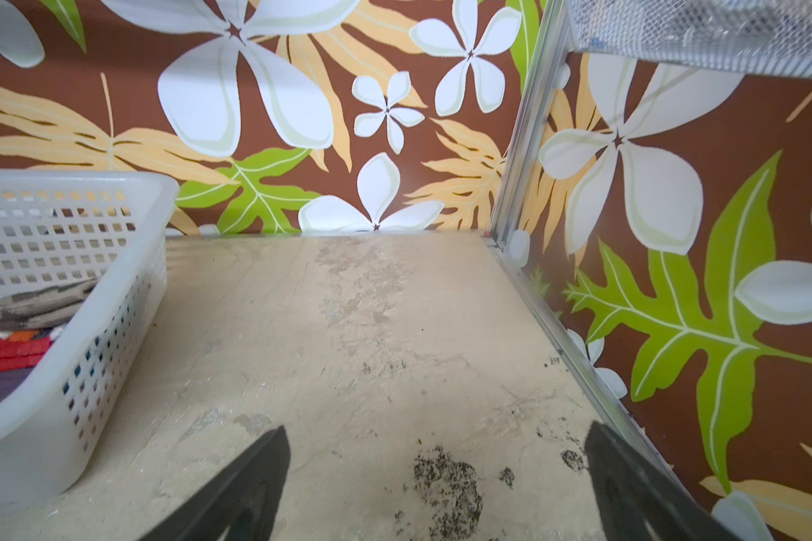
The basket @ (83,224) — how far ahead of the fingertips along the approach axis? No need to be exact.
215 mm
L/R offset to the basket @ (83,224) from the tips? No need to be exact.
338 mm left
